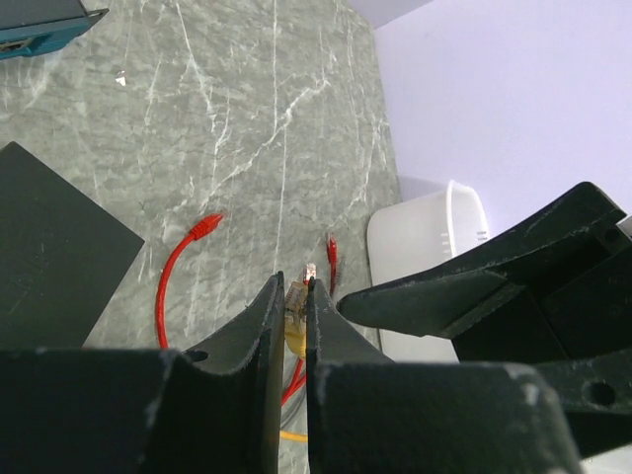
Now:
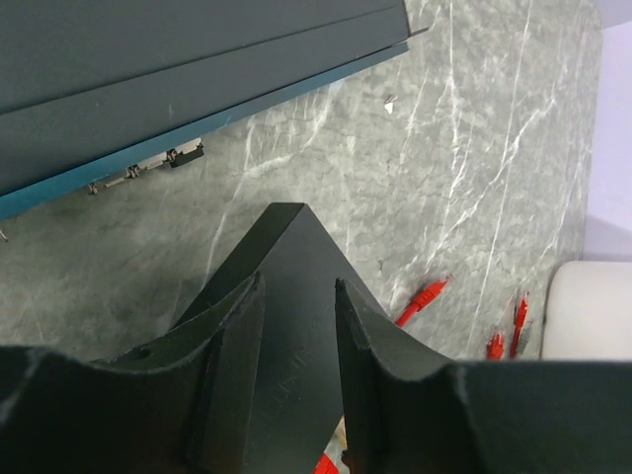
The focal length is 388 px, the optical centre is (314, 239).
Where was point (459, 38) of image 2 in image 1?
[194, 30]
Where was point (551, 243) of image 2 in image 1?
[358, 196]
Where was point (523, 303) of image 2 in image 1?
[331, 242]
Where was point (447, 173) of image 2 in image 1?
[207, 134]
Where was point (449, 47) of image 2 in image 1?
[184, 37]
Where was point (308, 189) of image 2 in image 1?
[37, 141]
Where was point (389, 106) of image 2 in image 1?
[121, 80]
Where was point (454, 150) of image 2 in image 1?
[211, 117]
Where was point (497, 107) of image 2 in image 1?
[255, 84]
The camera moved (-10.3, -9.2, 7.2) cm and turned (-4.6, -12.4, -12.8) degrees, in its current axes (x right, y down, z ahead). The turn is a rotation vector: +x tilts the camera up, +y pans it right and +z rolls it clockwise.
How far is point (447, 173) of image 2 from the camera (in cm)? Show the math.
Same point in image 1: (207, 134)
Lens distortion: small
Corrected for the turn = (207, 134) rotated by (4.6, 12.4, 12.8) degrees = (320, 91)
Parallax in x = 320 - 447 = -127 px
Pixels from centre = 320 - 314 = 6 px
Depth = (focal length × move right - pixels from centre × move ahead) / parallax = (388 × (-10.3) - 6 × 7.2) / (-127) = (-3996.4 - 43.2) / (-127) = -4039.6 / (-127) = 31.8 cm
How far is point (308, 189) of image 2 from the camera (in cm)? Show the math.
Same point in image 1: (37, 141)
Lens distortion: small
Corrected for the turn = (37, 141) rotated by (4.6, 12.4, 12.8) degrees = (170, 75)
Parallax in x = 170 - 308 = -138 px
Pixels from centre = 170 - 314 = -144 px
Depth = (focal length × move right - pixels from centre × move ahead) / parallax = (388 × (-10.3) - (-144) × 7.2) / (-138) = (-3996.4 - (-1036.8)) / (-138) = -2959.6 / (-138) = 21.4 cm
